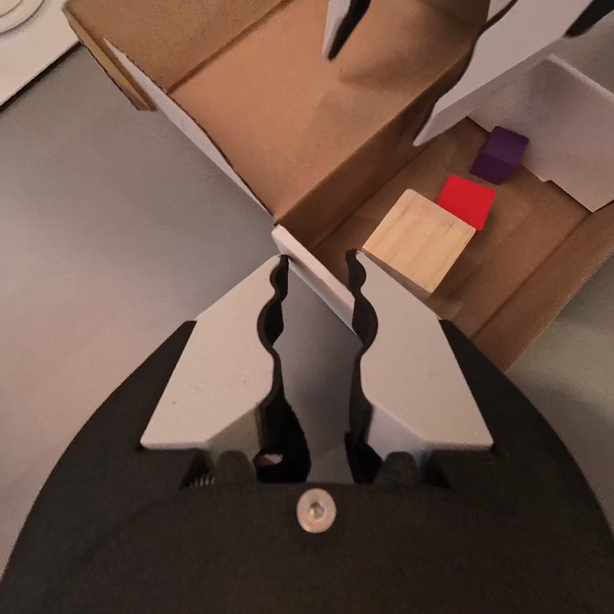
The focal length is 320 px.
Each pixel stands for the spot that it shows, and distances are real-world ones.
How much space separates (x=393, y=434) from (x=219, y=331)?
5.2 centimetres

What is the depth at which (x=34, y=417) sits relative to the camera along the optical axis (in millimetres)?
183

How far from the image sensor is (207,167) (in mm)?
205

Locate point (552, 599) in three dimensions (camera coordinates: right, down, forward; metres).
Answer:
(0.032, 0.037, 0.042)

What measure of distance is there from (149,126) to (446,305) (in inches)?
8.85

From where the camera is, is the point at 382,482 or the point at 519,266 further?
the point at 519,266

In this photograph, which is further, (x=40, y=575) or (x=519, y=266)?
(x=519, y=266)

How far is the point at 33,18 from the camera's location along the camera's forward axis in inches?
9.21

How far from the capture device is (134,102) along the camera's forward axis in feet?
0.579

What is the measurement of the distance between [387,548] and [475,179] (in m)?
0.202

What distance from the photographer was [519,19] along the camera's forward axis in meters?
0.094

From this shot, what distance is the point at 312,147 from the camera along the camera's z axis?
147 mm

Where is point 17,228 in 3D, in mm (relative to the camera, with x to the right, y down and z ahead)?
(-181, -51, 206)

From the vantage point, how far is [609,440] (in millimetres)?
159

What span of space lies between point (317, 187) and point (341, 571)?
13.3 cm

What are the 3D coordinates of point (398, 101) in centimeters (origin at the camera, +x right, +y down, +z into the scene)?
(4.4, -9.9, 14.5)

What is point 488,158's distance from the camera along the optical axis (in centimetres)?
17.1

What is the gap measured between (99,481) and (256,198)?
0.384ft

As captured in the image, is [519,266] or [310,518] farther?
[519,266]

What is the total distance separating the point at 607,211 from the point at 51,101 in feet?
1.172

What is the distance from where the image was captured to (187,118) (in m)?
0.125
